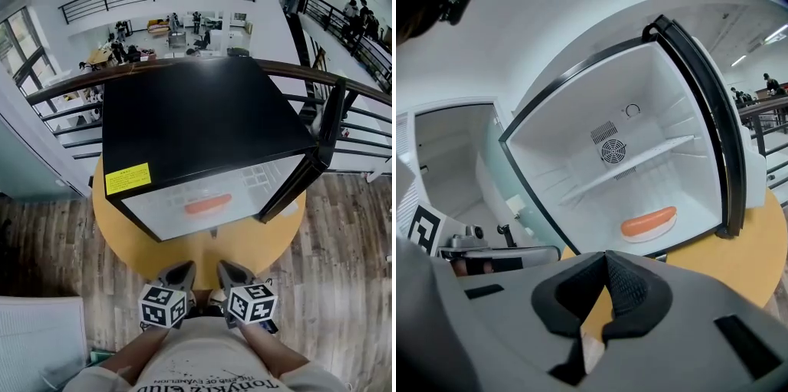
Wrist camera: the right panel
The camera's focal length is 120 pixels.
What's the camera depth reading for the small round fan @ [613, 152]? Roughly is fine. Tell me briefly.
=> It's 388mm away.
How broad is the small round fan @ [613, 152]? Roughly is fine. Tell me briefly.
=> Around 85mm, I'd say.
